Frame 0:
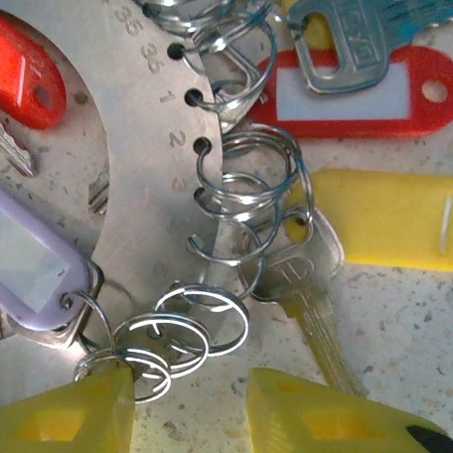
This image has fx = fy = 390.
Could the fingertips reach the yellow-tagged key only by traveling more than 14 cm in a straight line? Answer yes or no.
no
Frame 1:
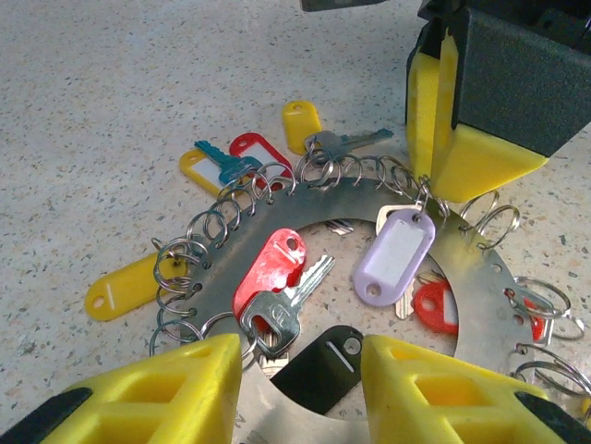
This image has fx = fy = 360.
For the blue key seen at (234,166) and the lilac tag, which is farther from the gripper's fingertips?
the blue key
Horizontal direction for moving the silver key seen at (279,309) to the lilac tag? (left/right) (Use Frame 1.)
right
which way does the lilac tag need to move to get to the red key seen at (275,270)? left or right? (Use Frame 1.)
left
